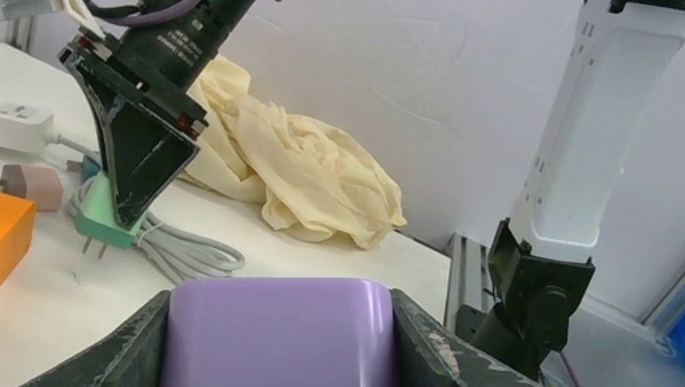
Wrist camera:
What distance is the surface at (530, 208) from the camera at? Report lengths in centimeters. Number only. 47.8
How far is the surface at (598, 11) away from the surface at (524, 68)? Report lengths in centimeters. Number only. 34.3
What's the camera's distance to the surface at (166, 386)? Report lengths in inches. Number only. 4.2
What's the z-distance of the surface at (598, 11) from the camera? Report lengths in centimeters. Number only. 42.5
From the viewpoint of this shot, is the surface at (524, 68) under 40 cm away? no
